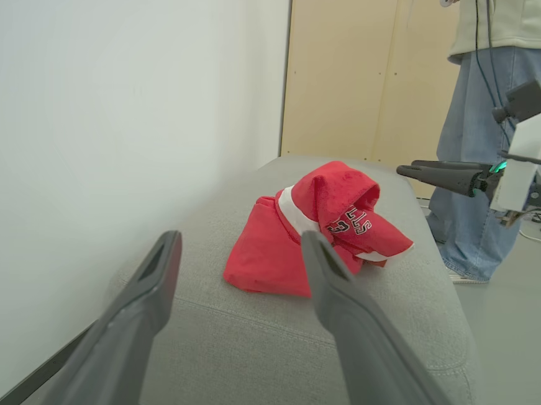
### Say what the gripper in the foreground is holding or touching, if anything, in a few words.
Nothing; its jaws are open and empty.

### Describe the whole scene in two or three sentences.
A crumpled red garment with white bands and dark lettering lies on a grey, fabric-covered surface next to a white wall. Two dark gripper fingers reach in from the bottom of the view, and another dark gripper is visible on the right. Behind it stands a person in blue jeans and a pale top, with a pale yellowish panel in the background.

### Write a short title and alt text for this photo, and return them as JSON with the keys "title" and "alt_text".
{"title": "Red Garment Between Grippers", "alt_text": "A crumpled red and white garment on a grey cushioned surface, with open gripper fingers in the foreground and a second gripper and a person in jeans at the right."}

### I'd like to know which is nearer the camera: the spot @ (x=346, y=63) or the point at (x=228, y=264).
Between the spot @ (x=346, y=63) and the point at (x=228, y=264), the one that comes first in depth is the point at (x=228, y=264).

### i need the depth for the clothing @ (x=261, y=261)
The clothing @ (x=261, y=261) lies at roughly 422 millimeters from the camera.

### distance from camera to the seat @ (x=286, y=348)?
As far as I can tell, the seat @ (x=286, y=348) is 388 millimeters from the camera.

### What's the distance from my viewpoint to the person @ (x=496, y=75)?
In camera coordinates, the person @ (x=496, y=75) has a depth of 924 millimeters.

